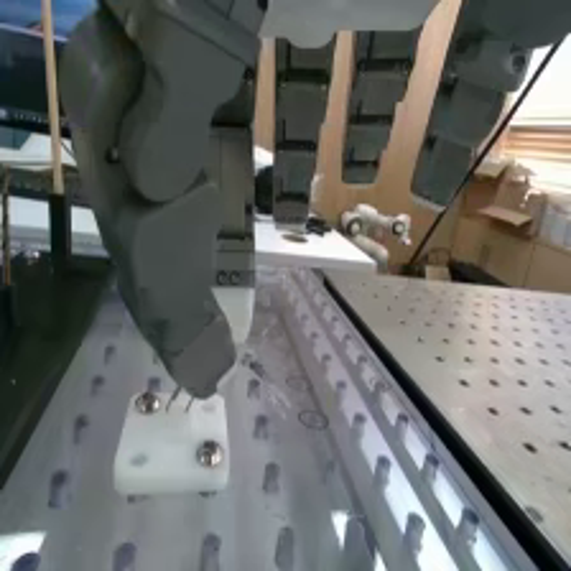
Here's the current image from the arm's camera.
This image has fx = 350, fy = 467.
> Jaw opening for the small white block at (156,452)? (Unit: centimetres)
3.9 centimetres
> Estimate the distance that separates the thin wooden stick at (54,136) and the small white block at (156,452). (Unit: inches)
7.5 inches
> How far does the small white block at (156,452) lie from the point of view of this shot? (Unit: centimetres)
12.6 centimetres
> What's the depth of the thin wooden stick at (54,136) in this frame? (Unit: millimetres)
229 millimetres
